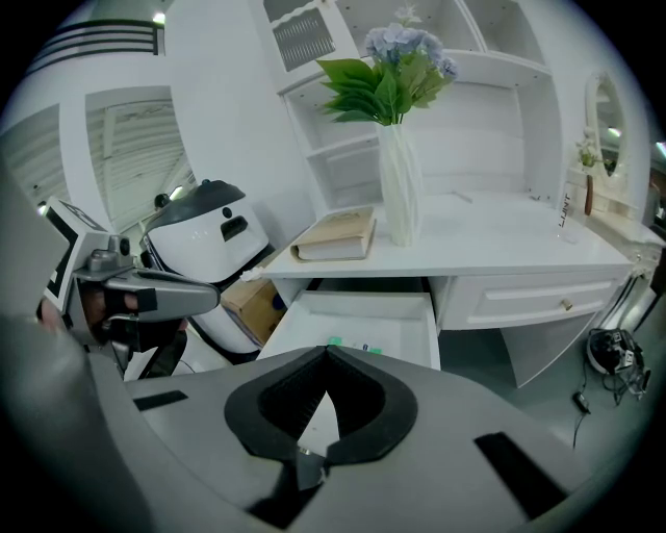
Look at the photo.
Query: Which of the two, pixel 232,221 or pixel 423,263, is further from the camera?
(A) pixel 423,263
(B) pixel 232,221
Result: B
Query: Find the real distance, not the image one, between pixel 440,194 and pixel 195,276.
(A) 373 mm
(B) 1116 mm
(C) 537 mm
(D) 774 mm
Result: B
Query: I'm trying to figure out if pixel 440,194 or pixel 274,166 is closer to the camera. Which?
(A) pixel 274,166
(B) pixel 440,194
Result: B
